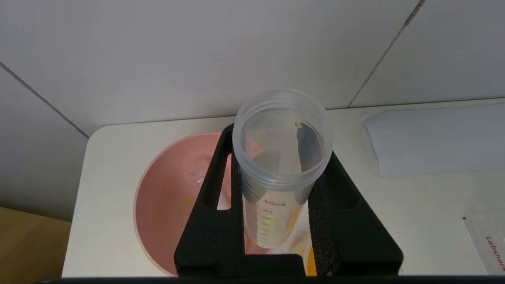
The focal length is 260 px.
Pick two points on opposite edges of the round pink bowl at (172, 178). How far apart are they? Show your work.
Real size ≈ 12.2 cm
Opposite edges: (148, 257), (186, 137)
Size in pixels = √((186 - 148)² + (257 - 137)²) = 126 px
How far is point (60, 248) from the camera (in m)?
0.96
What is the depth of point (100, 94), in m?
0.30
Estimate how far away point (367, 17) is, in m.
0.24
